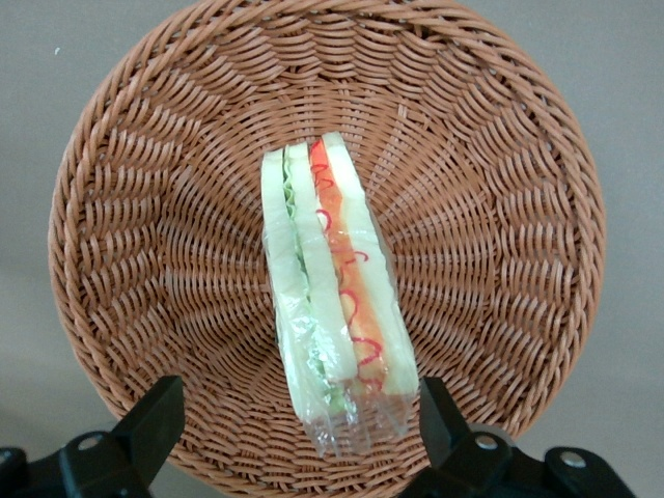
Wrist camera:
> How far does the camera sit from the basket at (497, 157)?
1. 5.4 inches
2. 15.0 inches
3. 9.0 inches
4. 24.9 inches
3. 9.0 inches
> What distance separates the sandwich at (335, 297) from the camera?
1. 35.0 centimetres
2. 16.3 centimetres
2. 16.3 centimetres
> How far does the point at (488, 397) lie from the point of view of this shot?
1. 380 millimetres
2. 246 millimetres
2. 246 millimetres
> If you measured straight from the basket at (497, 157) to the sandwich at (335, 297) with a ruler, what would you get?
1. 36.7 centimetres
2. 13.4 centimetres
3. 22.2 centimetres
2. 13.4 centimetres
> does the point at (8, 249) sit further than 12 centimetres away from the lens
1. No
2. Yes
2. Yes
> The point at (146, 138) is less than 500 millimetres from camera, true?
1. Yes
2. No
1. Yes
